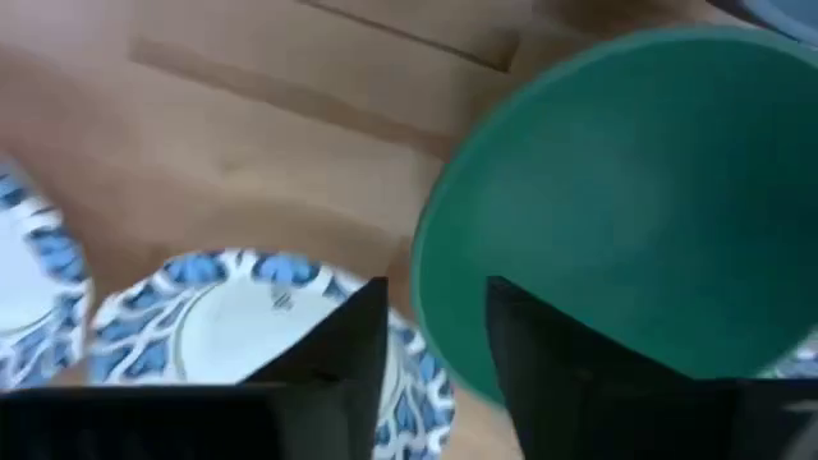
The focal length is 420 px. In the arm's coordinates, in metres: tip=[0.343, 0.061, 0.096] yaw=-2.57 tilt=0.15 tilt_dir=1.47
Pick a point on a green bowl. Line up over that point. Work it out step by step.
Green bowl: pixel (626, 192)
Spot straight below the gripper: (448, 227)
Offset right in the image ≈ 0.079 m
Offset up in the image ≈ -0.002 m
Image right, in the arm's axes = (cos(yaw), sin(yaw)) = (cos(-2.57), sin(-2.57)) = (-0.841, -0.541)
Image up, in the arm's axes = (-sin(yaw), cos(yaw)) = (0.541, -0.841)
Move = offset right × image right + offset up × image up = 0.079 × (-0.841, -0.541) + (-0.002) × (0.541, -0.841) = (-0.068, -0.041) m
Target = tip + move = (0.343, 0.061) + (-0.068, -0.041) = (0.275, 0.020) m
Distance to move = √((-0.068)² + (-0.041)²) = 0.079 m
Already lined up (within 0.02 m)? 0.079 ≥ 0.02, so no
